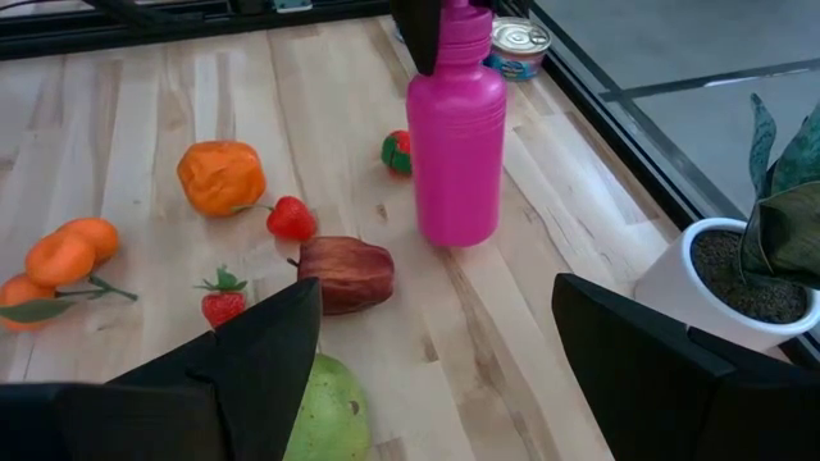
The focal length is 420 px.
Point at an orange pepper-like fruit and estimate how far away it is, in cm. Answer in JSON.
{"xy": [221, 173], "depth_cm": 35.8}
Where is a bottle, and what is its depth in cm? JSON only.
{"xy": [456, 97], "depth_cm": 25.8}
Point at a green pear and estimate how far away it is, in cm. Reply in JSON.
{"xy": [331, 428], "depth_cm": 23.4}
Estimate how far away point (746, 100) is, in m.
1.998
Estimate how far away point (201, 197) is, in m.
0.358
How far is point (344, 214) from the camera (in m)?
0.407
